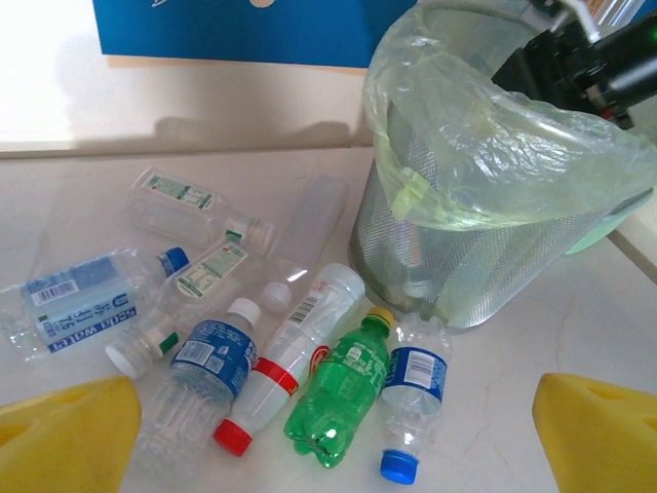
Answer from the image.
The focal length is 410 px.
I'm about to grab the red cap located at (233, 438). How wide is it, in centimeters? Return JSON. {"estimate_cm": 1.9}
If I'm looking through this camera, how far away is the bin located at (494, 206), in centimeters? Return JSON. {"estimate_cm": 30.7}
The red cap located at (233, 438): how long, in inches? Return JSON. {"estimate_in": 1.2}
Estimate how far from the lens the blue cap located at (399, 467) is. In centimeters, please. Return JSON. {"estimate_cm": 33.5}
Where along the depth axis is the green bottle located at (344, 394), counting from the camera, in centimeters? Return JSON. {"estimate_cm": 34.6}
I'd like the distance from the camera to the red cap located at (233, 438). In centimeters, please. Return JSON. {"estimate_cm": 32.7}
